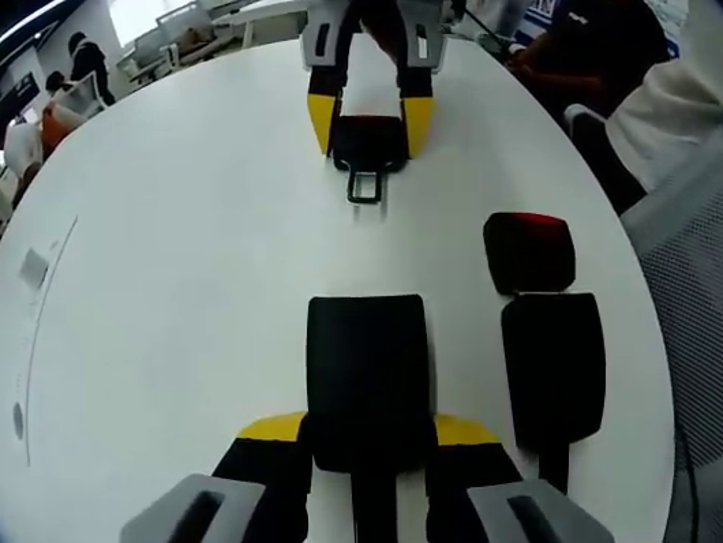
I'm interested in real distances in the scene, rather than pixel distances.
Judging from the image, how far is the spot at pixel [589, 214] from the spot at pixel [457, 78]? No need to be exact.
=> 239 millimeters.
From this vantage point, how far off is the spot at pixel [540, 164]? No need to be exact.
=> 211 millimeters.
which of the spot at pixel [457, 78] and the spot at pixel [367, 175] does the camera see from farther away
=> The spot at pixel [457, 78].
distance from camera to the spot at pixel [589, 214]? No need to be exact.
=> 182 millimeters.
How far does the spot at pixel [306, 300] lie from the point of view of this shot? No need to be exact.
=> 153 millimeters.
